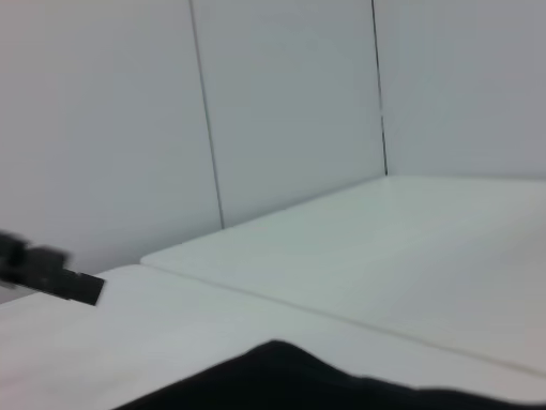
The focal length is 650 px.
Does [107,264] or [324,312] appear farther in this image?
[107,264]

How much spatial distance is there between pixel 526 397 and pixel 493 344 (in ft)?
0.283

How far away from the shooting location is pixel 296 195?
3.722 feet

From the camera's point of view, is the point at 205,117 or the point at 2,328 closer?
the point at 2,328

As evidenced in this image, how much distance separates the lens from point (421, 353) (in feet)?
1.708

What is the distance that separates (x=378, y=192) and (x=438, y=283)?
48.1 centimetres

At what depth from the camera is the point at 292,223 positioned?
3.300 feet

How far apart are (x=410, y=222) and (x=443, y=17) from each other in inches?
15.35

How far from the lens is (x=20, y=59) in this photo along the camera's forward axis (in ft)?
2.725

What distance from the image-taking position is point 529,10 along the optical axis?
0.991m

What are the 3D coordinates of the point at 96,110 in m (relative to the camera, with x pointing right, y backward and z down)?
(-0.246, -0.900, -0.132)

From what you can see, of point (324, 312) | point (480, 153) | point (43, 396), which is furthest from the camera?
point (480, 153)

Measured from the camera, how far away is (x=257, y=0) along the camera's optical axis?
1035 mm

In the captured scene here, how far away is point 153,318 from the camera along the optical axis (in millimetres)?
681

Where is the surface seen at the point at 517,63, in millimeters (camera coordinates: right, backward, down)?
(381, -1027, -221)

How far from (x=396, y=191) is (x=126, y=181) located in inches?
18.43

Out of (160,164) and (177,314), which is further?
(160,164)

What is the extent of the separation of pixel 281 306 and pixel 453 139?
61.3 centimetres

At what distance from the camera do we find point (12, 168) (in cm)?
84.2

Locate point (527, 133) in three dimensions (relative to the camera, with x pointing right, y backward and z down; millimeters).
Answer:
(404, -1047, -114)

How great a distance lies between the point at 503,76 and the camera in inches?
41.30

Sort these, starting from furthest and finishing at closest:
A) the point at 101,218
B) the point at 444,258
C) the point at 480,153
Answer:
the point at 480,153 → the point at 101,218 → the point at 444,258

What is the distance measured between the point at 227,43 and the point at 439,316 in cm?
59.4
